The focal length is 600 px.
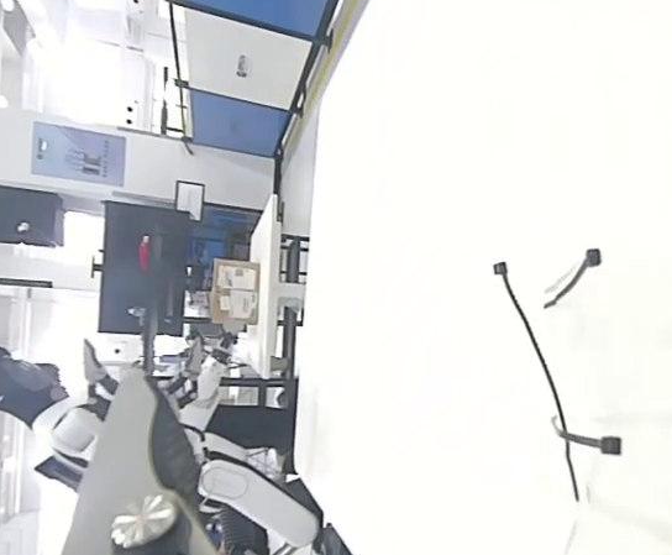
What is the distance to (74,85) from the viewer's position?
25.120ft

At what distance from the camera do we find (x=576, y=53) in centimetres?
24.8

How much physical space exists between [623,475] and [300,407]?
737 mm

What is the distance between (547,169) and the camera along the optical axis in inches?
10.29

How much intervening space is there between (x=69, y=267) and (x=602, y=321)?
698.2cm

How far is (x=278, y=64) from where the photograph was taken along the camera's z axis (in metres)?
4.77

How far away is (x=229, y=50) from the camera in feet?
15.30

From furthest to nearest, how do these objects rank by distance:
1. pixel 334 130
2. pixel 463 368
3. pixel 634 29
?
1. pixel 334 130
2. pixel 463 368
3. pixel 634 29

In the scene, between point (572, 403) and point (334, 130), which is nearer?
point (572, 403)

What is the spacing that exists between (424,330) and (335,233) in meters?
0.35

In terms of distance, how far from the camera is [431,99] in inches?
17.00

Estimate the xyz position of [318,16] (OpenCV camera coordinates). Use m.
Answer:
(-0.031, -1.767, 4.183)

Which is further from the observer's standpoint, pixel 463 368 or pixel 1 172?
pixel 1 172

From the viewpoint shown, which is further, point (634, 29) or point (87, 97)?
point (87, 97)

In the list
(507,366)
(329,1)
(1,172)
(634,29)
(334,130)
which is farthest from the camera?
(1,172)

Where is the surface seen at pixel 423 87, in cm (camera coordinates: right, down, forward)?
(7.6, -14.7, 45.0)

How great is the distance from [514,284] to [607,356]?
87 mm

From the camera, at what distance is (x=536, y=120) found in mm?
276

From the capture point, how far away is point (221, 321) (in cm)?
204.9

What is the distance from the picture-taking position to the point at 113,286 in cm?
410.5

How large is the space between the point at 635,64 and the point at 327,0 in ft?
13.64

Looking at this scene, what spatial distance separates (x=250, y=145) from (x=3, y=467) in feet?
16.93

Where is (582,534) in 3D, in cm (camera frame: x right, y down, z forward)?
(10.1, 10.4, 19.8)
